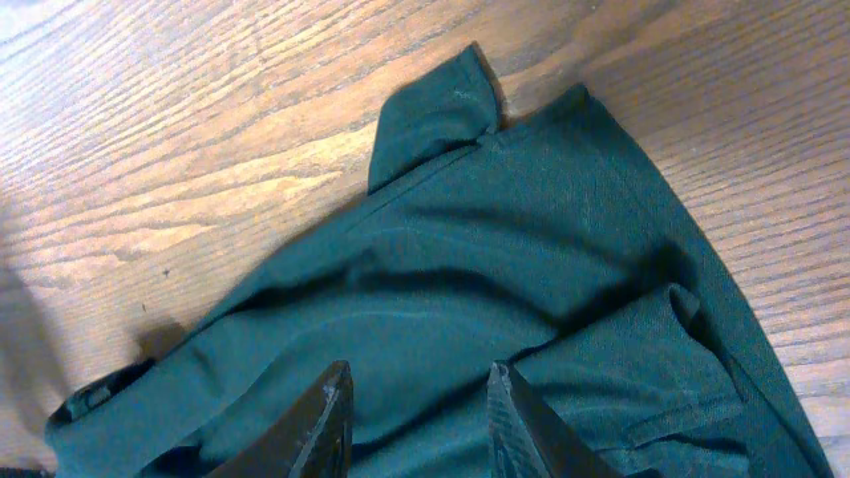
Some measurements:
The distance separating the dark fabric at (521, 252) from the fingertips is five inches.
